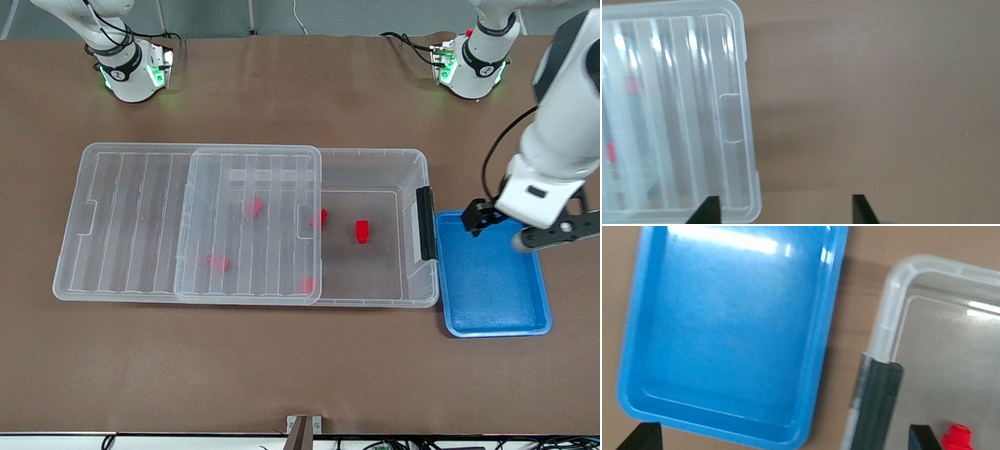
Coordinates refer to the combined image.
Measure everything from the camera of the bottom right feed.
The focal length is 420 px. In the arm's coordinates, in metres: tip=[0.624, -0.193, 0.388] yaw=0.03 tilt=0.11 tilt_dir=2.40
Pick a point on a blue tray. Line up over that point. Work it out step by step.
Blue tray: pixel (732, 319)
Going straight down, the gripper lands at: (828, 336)
Gap right in the image ≈ -0.131 m
Gap up in the image ≈ 0.023 m
Image right, in the arm's axes = (cos(yaw), sin(yaw)) = (cos(0.03), sin(0.03)) = (1.000, 0.030)
Image up, in the arm's axes = (-sin(yaw), cos(yaw)) = (-0.030, 1.000)
Move = gap right · image right + gap up · image up = -0.131 · (1.000, 0.030) + 0.023 · (-0.030, 1.000) = (-0.132, 0.019) m
New position = tip + move = (0.624, -0.193) + (-0.132, 0.019) = (0.492, -0.174) m
Distance to move = √((-0.132)² + 0.019²) = 0.133 m
Already lined up (within 0.02 m)? 0.133 ≥ 0.02, so no
